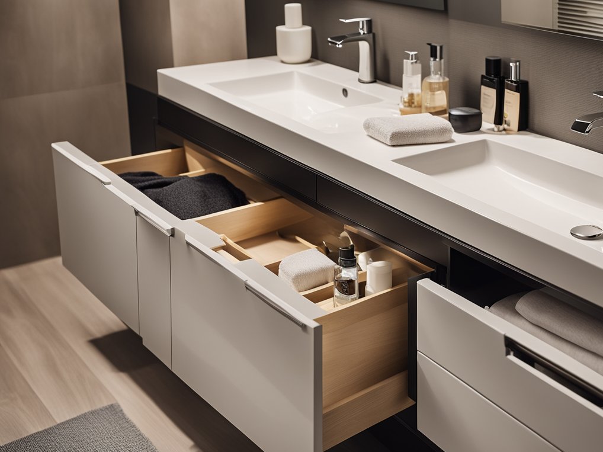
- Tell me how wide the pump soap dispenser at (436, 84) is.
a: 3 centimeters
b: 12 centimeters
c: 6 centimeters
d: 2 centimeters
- c
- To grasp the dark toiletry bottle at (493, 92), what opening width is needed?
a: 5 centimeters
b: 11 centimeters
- a
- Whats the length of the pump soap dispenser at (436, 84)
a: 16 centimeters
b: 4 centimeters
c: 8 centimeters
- a
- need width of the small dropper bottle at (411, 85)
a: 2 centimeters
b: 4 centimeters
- b
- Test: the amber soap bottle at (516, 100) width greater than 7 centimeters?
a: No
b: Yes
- a
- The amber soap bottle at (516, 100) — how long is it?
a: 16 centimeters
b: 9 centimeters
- a
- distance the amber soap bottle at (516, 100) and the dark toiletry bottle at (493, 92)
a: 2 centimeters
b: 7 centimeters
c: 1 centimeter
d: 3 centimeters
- b
